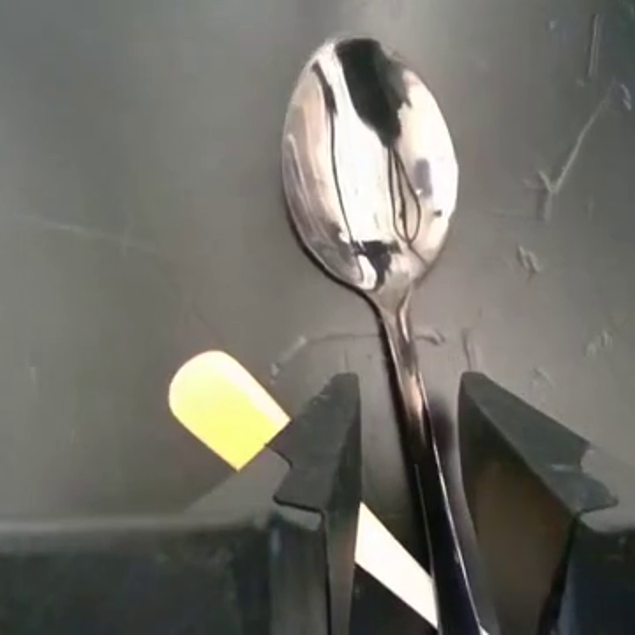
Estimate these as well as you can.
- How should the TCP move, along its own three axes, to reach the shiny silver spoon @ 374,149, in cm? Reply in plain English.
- To touch the shiny silver spoon @ 374,149, the robot must shift its gripper 0.5 cm to the left, 4.6 cm up and 3.9 cm forward.
